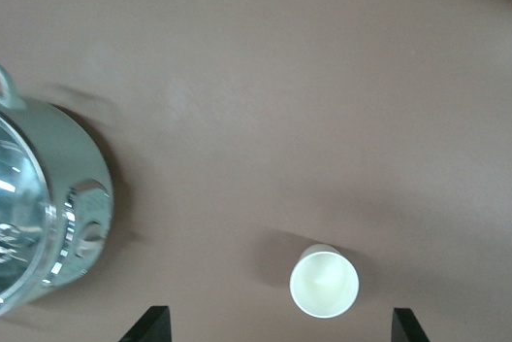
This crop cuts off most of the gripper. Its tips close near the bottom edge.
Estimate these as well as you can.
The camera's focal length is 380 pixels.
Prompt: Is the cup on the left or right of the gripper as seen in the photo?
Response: Horizontally, the cup is offset from the gripper to the right.

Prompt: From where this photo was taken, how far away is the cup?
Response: Along the camera's viewing axis, the cup is 43.4 centimetres out.

